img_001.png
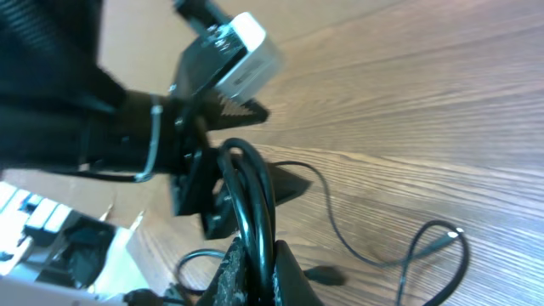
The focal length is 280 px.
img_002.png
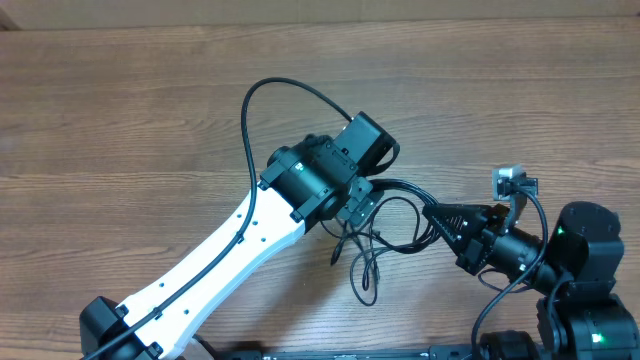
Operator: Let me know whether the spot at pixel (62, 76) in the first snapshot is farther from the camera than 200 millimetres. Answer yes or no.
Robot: No.
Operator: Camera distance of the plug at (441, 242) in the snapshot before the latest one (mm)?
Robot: It's about 317 millimetres away.
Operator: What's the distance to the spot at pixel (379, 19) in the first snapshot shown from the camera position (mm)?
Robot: Approximately 614 millimetres.
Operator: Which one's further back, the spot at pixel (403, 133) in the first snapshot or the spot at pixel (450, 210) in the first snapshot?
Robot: The spot at pixel (403, 133) in the first snapshot is the more distant one.
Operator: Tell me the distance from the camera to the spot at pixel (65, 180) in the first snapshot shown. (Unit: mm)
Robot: Looks like 805 millimetres.
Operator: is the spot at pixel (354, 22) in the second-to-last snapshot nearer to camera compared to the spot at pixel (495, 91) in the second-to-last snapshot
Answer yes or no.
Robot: No.
